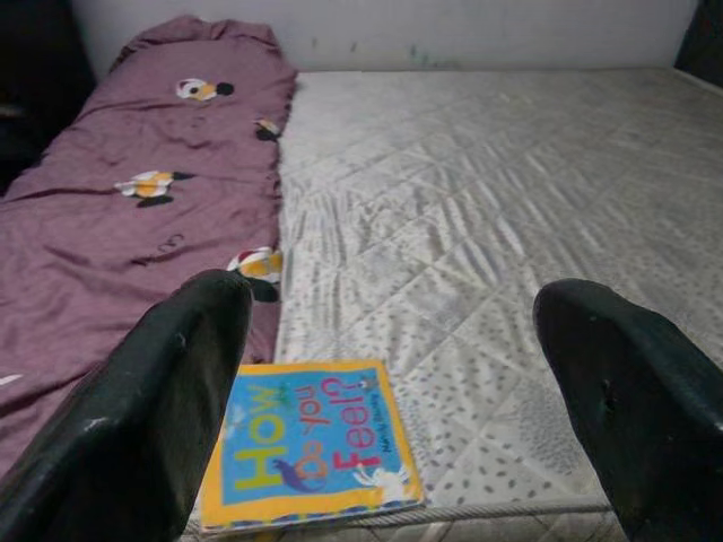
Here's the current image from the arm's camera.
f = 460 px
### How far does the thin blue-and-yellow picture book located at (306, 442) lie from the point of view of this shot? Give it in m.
0.425 m

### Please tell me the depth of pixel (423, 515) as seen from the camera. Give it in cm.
39.2 cm

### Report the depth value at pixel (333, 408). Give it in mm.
460 mm

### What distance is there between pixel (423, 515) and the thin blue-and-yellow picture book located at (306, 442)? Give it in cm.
11.9 cm

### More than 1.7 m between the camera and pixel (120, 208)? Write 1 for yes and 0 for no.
0

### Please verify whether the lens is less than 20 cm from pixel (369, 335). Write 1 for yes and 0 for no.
0

